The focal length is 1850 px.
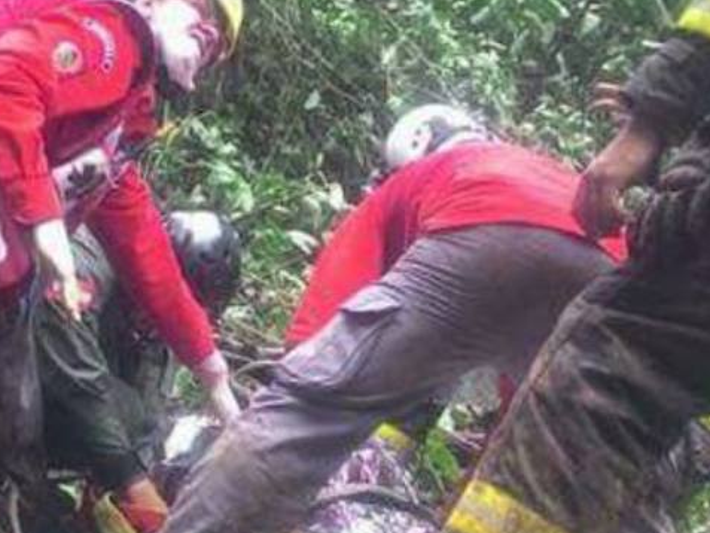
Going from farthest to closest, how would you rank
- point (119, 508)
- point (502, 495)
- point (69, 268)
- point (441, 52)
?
point (441, 52) → point (119, 508) → point (69, 268) → point (502, 495)

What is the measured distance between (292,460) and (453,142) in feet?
3.19

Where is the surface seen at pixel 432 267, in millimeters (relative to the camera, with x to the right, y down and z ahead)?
(165, 2, 3940)

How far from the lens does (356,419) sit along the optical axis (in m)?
3.87

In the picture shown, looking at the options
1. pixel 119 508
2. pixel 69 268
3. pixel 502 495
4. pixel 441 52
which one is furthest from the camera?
pixel 441 52

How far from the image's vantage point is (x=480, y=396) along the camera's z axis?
16.9 ft

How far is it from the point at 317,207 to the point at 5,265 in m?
2.83

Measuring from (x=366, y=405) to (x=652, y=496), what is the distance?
0.65 meters

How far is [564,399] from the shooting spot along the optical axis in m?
2.97

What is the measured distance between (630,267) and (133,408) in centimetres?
210

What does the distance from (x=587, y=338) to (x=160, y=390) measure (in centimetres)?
238

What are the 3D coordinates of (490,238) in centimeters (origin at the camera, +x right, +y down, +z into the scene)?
(29, -6, 391)

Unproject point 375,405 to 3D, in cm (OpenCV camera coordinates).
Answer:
(4, 29, 389)

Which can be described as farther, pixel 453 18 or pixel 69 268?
pixel 453 18

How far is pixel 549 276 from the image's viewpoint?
3.88 m

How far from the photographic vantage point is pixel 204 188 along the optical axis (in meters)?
6.82

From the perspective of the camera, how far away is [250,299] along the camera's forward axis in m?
6.37

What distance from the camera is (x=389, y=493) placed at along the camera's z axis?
4049mm

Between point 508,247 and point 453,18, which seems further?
point 453,18

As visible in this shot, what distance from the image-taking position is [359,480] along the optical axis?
14.6ft

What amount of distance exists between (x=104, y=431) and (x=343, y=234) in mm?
796

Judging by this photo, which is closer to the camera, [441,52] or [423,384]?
[423,384]

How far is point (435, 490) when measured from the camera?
4.99m
